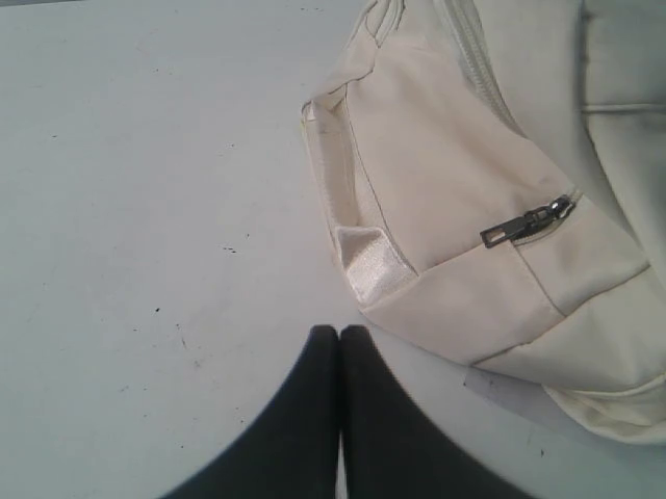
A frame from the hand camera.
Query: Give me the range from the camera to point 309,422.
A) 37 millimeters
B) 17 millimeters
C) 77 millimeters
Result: C)
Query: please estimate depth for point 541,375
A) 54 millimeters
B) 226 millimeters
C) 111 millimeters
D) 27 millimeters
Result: B)
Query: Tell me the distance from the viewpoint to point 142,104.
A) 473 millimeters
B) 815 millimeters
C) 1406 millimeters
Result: A)
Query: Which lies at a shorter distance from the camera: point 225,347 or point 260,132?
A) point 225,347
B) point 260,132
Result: A)
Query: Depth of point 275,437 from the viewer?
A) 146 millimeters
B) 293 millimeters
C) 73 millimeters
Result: C)
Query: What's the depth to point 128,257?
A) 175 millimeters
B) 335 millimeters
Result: B)
